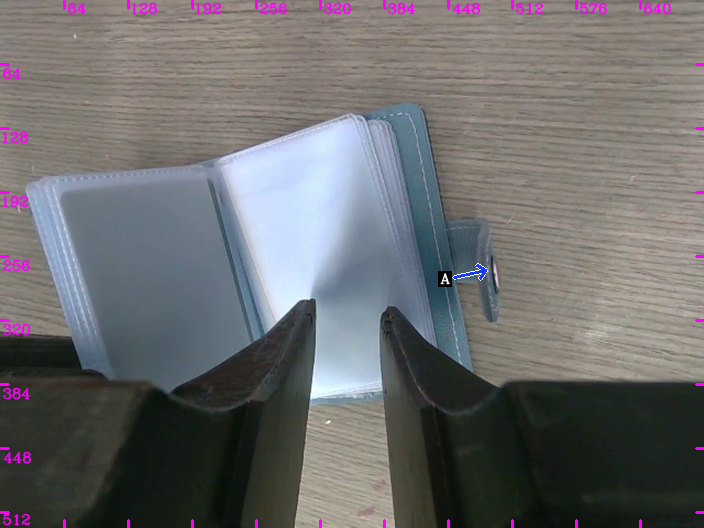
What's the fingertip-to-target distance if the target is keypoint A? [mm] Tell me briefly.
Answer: The gap between the jaw tips and keypoint A is about 50 mm.
